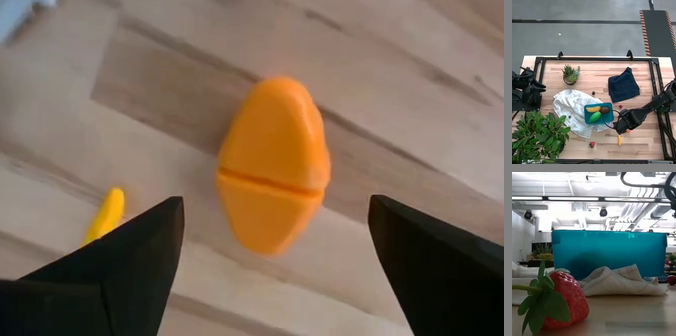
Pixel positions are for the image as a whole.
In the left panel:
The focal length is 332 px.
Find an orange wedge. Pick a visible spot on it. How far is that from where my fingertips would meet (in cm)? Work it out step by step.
Where the fingertips would meet: at (281, 210), depth ≈ 10.9 cm
Orange wedge: at (272, 168), depth ≈ 12.2 cm
Forward = object depth - fingertip depth = 12.2 - 10.9 = 1.3 cm
Right of the fingertips ≈ -0.2 cm
Down from the fingertips ≈ -1.3 cm
Total distance = √(forward² + right² + down²) = √(1.3² + (-0.2)² + (-1.3)²) = 1.8 cm
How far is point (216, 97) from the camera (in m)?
0.145
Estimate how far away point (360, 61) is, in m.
0.140
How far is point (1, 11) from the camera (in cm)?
12.1
